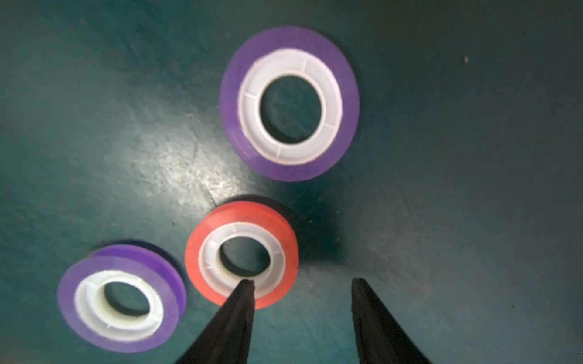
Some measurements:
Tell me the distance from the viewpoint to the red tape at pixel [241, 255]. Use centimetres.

10.5

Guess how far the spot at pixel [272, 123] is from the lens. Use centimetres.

9.0

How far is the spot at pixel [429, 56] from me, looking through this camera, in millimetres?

86

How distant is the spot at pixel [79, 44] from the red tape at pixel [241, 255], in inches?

4.1

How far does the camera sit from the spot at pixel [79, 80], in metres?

0.081

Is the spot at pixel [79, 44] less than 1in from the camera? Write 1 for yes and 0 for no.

0

